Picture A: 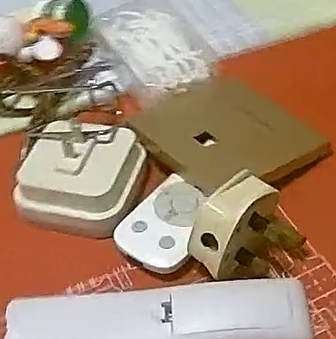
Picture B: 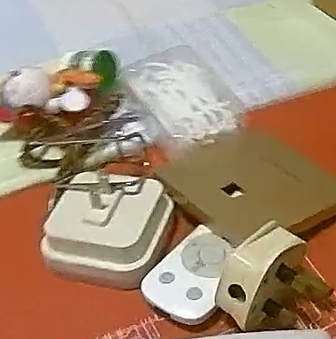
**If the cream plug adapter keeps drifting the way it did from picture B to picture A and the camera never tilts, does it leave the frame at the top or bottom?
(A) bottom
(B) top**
B

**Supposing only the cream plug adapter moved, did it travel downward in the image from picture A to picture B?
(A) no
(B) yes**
B

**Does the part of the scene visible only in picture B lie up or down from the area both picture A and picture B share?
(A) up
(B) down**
A

